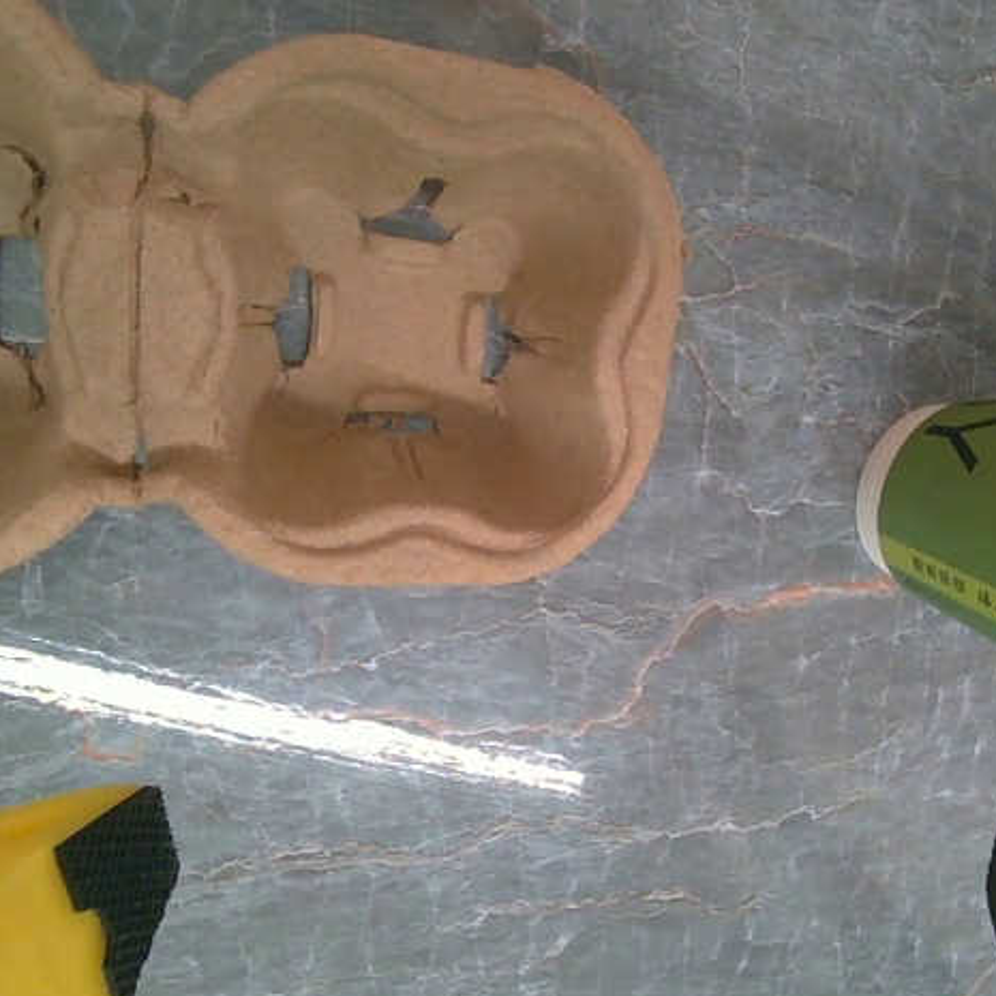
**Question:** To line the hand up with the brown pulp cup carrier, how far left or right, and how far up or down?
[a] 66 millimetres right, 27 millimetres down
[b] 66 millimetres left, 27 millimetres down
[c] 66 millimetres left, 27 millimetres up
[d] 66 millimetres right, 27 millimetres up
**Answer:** c

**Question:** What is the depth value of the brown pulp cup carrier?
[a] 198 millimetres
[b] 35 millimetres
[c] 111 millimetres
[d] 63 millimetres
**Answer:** a

